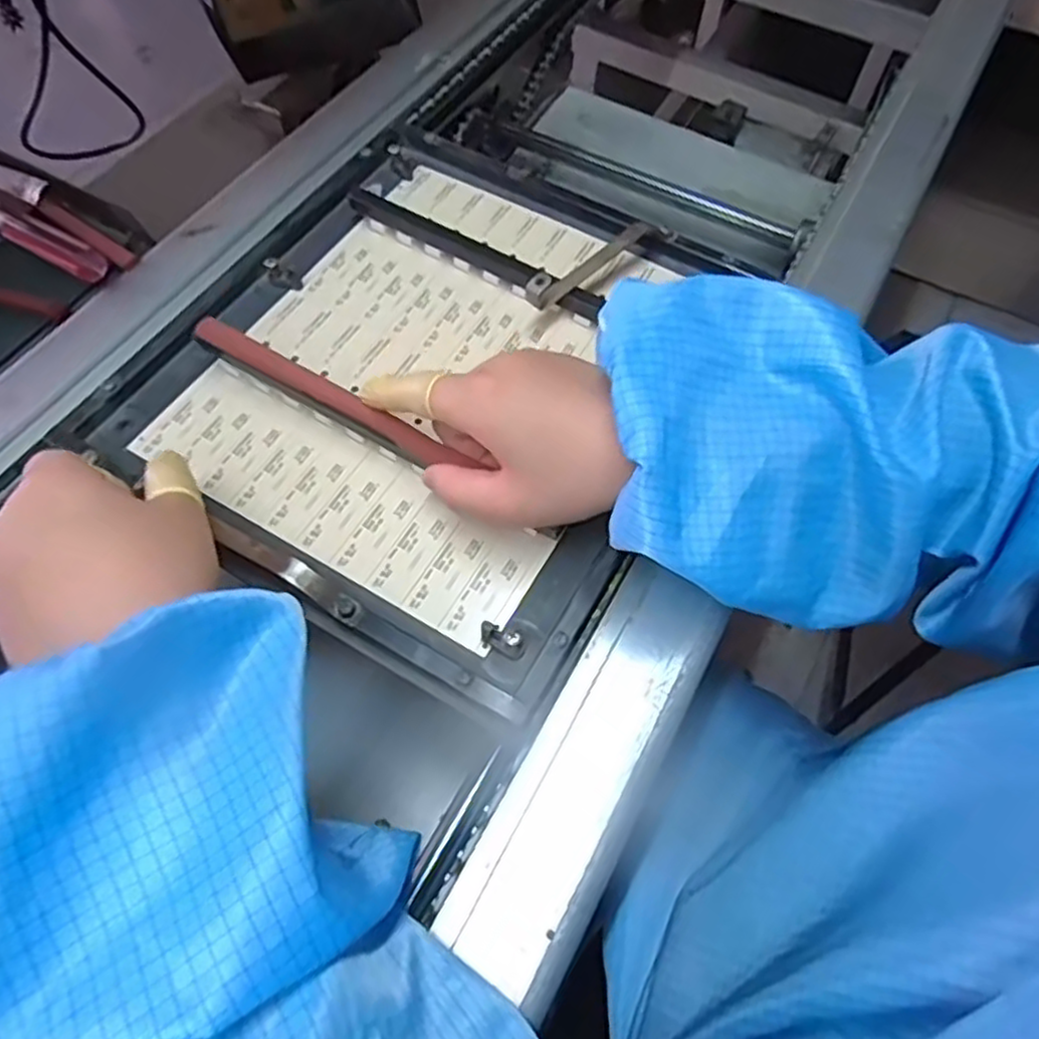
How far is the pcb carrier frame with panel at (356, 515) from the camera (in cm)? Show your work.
Edge pixels: (142, 363), (558, 680)
True size ≈ 27.9 cm
Apparent size = √((558 - 142)² + (680 - 363)²) = 523 px
Focal length ≈ 720 px
Distance from the camera = focal length · true size / apparent size = 720 · 27.9 / 523 = 38.4 cm
